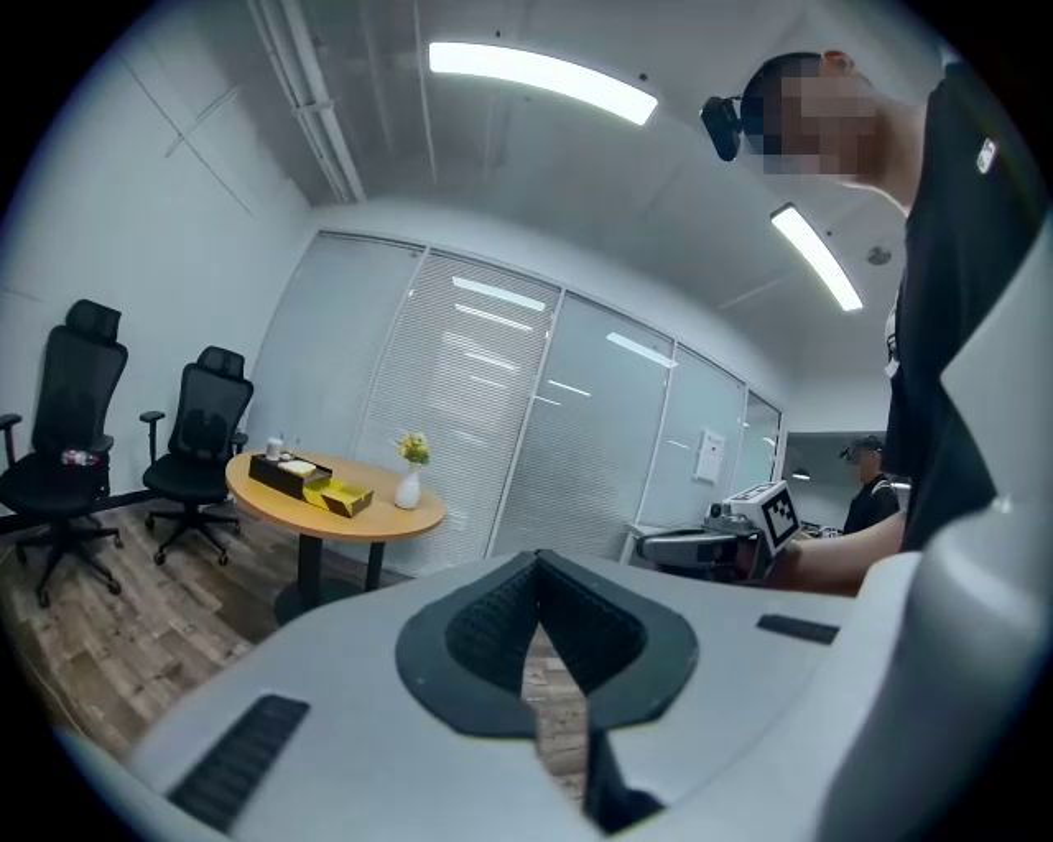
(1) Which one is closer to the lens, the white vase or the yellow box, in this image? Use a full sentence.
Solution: Out of the white vase and the yellow box, closest to the camera is the yellow box.
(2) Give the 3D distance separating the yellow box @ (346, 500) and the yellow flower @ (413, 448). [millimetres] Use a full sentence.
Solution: Going straight from the yellow box @ (346, 500) to the yellow flower @ (413, 448) covers 339 mm.
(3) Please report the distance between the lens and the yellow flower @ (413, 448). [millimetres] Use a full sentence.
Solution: The z-distance from the camera to the yellow flower @ (413, 448) is 978 mm.
